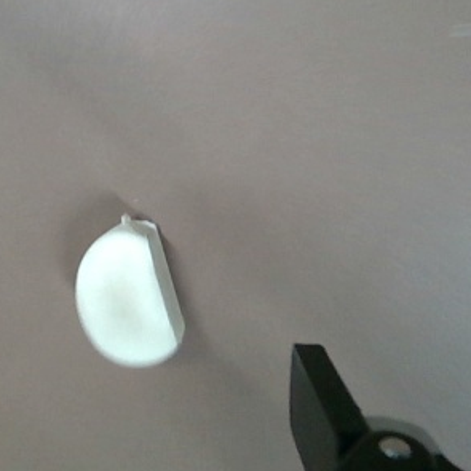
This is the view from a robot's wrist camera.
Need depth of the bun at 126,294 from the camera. The depth is 283mm.
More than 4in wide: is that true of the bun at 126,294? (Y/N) N
